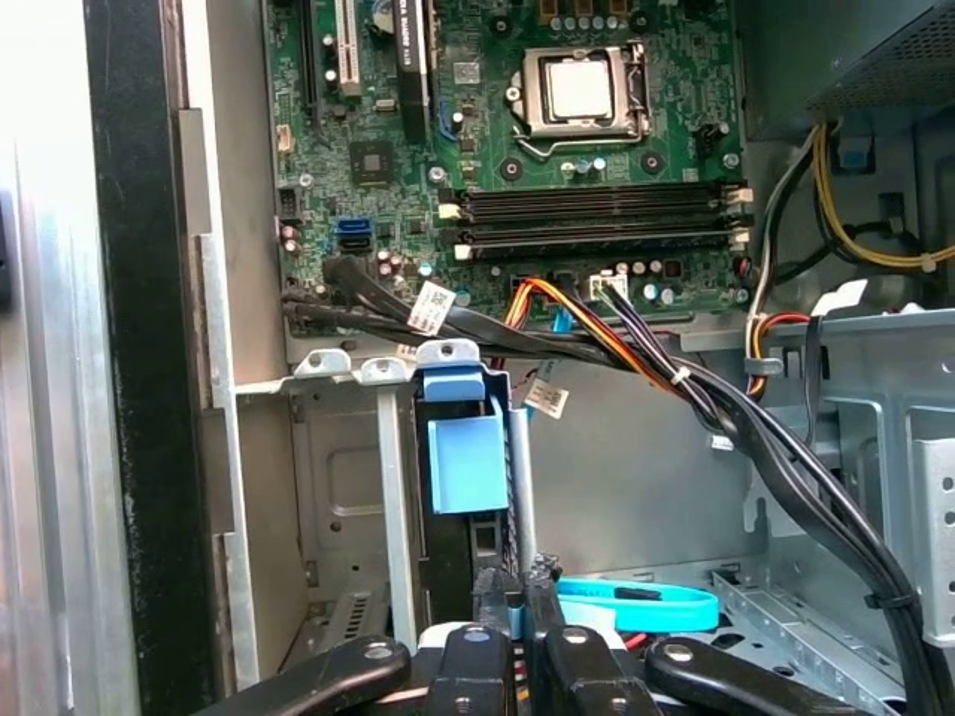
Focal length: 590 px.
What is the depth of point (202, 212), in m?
0.147
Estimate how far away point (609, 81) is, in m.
0.304
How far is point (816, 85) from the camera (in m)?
0.264
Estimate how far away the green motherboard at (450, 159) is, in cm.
30.8
